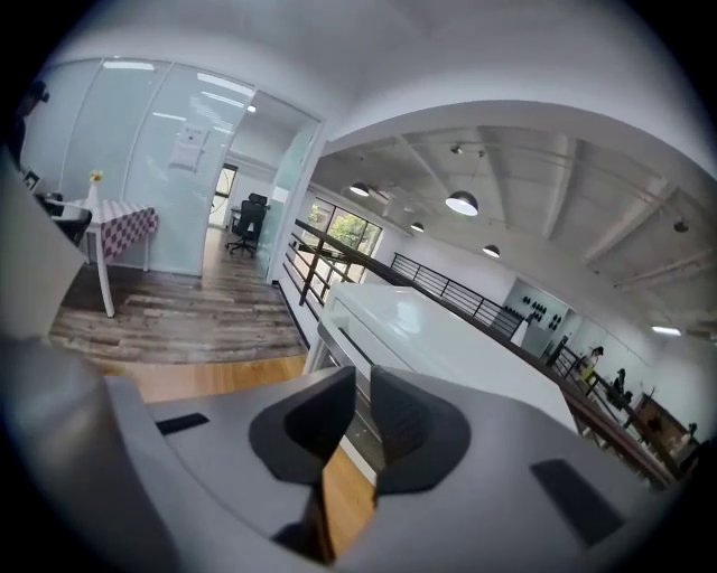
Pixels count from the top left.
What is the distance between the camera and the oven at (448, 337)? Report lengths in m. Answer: I'd say 0.225 m.
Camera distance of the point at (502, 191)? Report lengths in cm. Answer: It's about 309.3 cm away.
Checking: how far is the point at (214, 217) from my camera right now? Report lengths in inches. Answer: 142.3 in or so.
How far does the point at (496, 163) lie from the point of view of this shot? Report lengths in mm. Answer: Close to 2405 mm.
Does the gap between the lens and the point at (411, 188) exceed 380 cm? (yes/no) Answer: Yes.
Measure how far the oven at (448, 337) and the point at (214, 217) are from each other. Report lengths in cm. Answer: My estimate is 575.4 cm.
